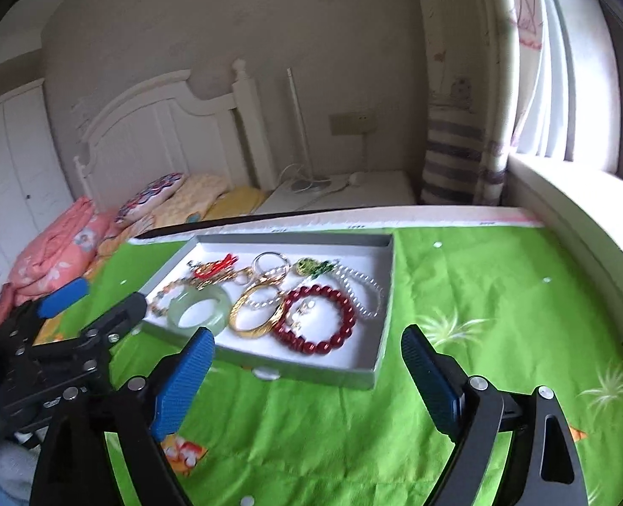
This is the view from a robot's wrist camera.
distance from the spot at (457, 217) to the spot at (362, 458), in centimetres?
Answer: About 34.1 cm.
distance from the spot at (426, 466) to the spot at (166, 400), in centimetres?
Answer: About 15.4 cm.
distance from the spot at (393, 83) to the spot at (508, 125), in centimetres?
Answer: About 61.4 cm.
How much larger is the depth of the spot at (393, 83) than that of the spot at (508, 125), in centimetres?
Answer: About 46.6 cm.
